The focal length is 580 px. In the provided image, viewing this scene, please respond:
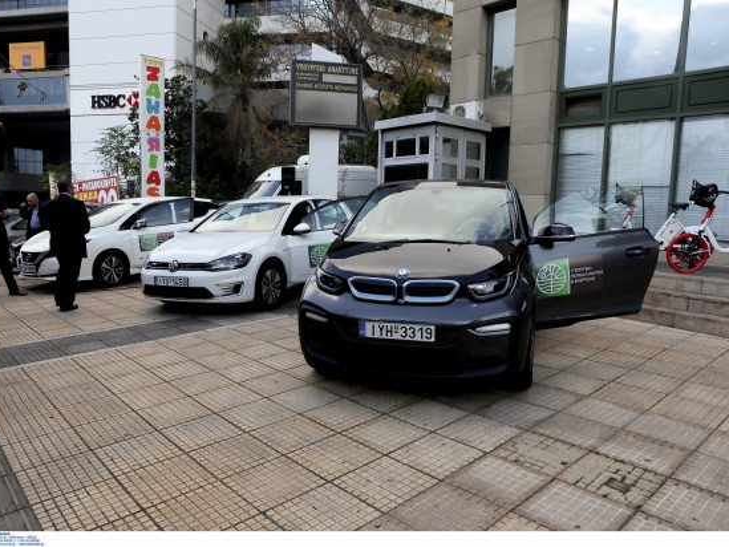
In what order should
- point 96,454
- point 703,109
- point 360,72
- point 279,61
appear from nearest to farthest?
point 96,454 → point 703,109 → point 360,72 → point 279,61

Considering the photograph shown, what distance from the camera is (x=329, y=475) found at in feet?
10.0

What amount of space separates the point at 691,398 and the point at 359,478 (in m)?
2.80

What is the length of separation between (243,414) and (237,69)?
101ft

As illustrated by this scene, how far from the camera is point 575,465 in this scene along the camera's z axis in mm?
3186

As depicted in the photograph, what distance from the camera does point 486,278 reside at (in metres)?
3.95

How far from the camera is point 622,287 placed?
496cm

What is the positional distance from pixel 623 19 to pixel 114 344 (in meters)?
12.1

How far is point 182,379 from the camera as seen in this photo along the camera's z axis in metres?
4.68

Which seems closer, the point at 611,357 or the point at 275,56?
the point at 611,357

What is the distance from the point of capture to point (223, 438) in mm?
3538

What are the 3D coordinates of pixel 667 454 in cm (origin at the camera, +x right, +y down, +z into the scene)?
(176, 105, 335)

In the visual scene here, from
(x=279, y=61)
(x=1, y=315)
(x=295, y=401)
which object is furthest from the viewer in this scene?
(x=279, y=61)

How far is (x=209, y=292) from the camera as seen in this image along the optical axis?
6.90m

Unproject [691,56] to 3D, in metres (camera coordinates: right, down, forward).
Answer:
(6.50, -4.32, 11.47)

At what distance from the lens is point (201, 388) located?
4.45 metres

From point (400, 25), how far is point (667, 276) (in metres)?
23.0

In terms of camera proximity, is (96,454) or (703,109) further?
(703,109)

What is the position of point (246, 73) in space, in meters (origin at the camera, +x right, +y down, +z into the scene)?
(-6.49, -10.98, 31.59)

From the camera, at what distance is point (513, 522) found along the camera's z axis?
2.62m

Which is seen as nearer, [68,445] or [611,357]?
[68,445]

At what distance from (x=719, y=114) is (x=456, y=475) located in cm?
1111

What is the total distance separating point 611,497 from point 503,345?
1176 millimetres
